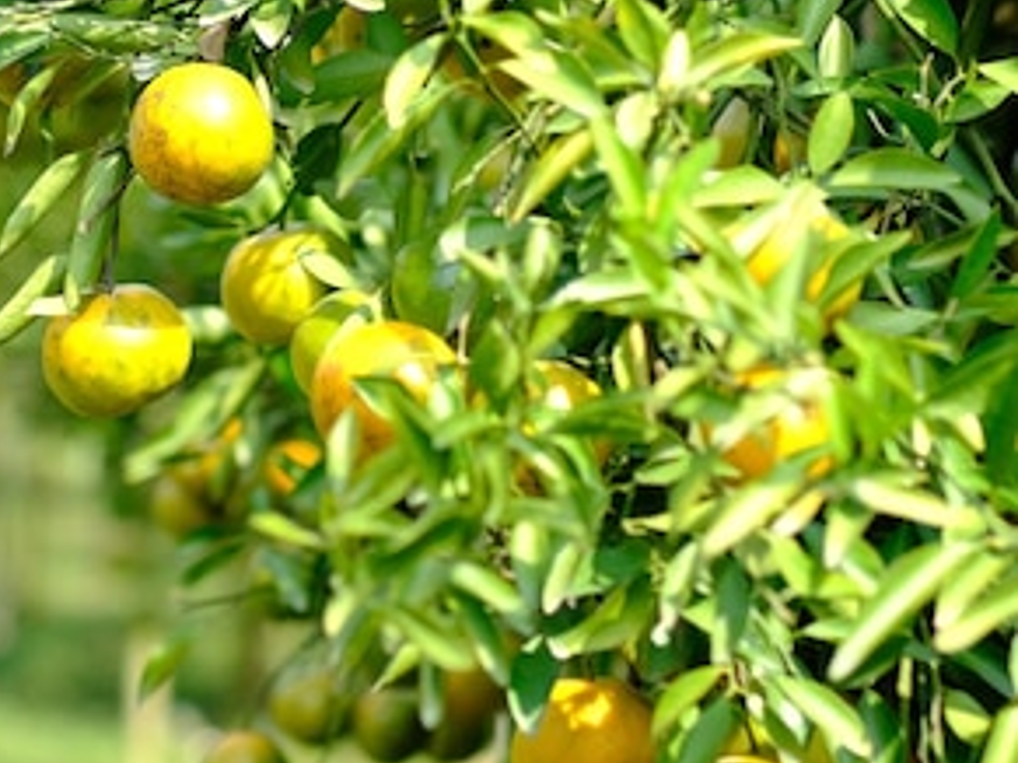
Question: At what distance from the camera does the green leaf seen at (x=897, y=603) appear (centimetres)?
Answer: 137.0 cm

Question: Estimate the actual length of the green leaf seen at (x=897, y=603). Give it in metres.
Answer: 0.062 m

